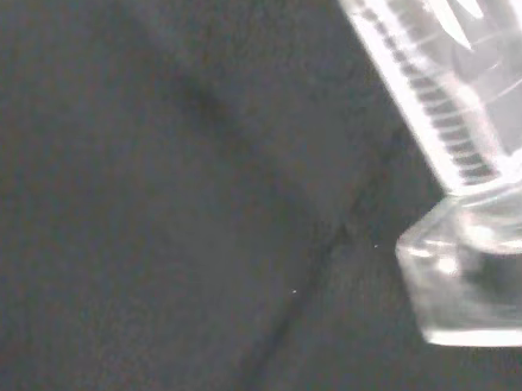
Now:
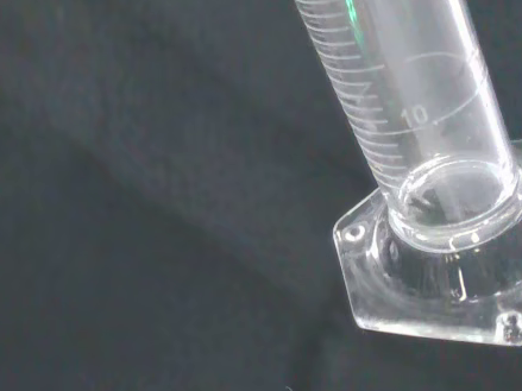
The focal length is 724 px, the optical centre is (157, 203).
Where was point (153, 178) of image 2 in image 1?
[189, 44]
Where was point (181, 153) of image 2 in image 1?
[221, 23]
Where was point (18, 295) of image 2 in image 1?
[28, 141]
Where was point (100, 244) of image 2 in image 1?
[123, 104]
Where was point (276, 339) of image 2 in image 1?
[290, 240]
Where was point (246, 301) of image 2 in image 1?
[266, 195]
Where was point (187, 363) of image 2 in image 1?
[197, 248]
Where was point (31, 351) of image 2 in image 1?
[35, 205]
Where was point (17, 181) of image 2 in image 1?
[41, 13]
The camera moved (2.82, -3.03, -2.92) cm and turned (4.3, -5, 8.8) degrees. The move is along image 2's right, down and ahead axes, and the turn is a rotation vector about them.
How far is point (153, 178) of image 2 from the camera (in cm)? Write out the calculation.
Same point in image 1: (189, 44)
Lens distortion: small
Corrected for the turn = (189, 44) rotated by (-4.3, 5, -8.8) degrees = (231, 91)
Disparity in y = 91 - 178 = -87 px
Pixels from centre = 91 - 203 = -112 px
Depth = (focal length * move down - pixels from centre * move ahead) / disparity = (724 * (-3.03) - (-112) * (-2.92)) / (-87) = (-2193.72 - 327.04) / (-87) = -2520.76 / (-87) = 29.0 cm
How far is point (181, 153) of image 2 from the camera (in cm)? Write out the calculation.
Same point in image 1: (221, 23)
Lens distortion: small
Corrected for the turn = (221, 23) rotated by (-4.3, 5, -8.8) degrees = (259, 66)
Disparity in y = 66 - 153 = -87 px
Pixels from centre = 66 - 203 = -137 px
Depth = (focal length * move down - pixels from centre * move ahead) / disparity = (724 * (-3.03) - (-137) * (-2.92)) / (-87) = (-2193.72 - 400.04) / (-87) = -2593.76 / (-87) = 29.8 cm
